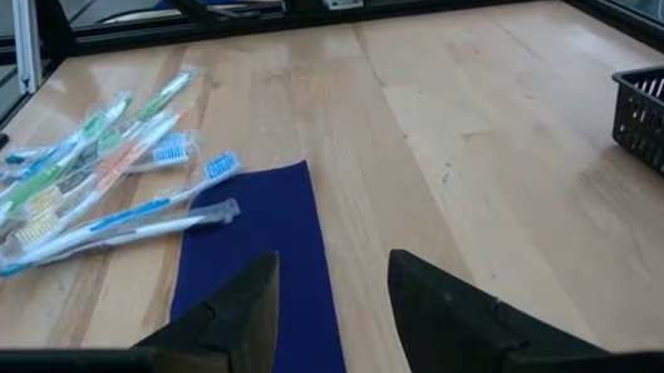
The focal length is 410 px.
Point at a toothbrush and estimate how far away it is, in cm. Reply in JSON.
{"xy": [222, 167], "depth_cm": 33.0}
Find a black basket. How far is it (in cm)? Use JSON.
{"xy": [652, 131], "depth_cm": 28.1}
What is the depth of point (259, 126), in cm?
39.6
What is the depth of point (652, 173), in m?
0.293
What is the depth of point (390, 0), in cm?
58.7
